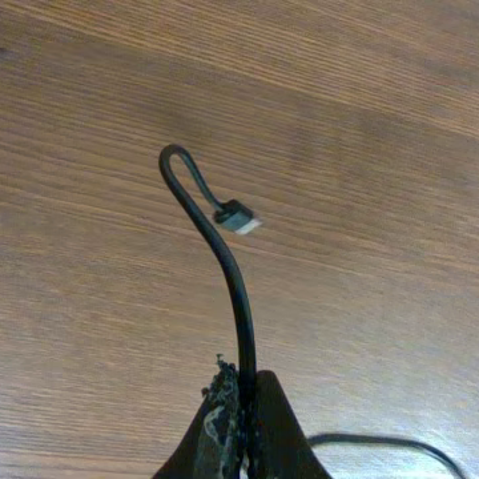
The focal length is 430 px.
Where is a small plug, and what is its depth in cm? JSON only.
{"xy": [234, 218], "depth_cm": 26.3}
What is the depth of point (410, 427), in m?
0.296
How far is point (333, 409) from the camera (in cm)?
28.6
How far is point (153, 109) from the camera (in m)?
0.255
